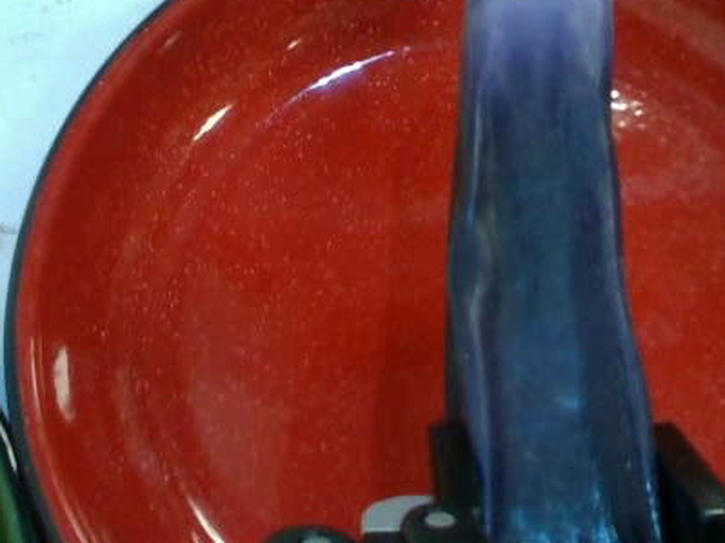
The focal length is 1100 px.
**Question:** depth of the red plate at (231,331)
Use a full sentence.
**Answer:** From where the picture was taken, the red plate at (231,331) is about 30.1 centimeters away.

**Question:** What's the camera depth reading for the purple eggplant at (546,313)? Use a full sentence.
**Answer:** The camera is separated from the purple eggplant at (546,313) by 17.0 centimeters.

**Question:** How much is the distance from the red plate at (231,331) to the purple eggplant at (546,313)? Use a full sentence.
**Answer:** Going straight from the red plate at (231,331) to the purple eggplant at (546,313) covers 14.7 centimeters.

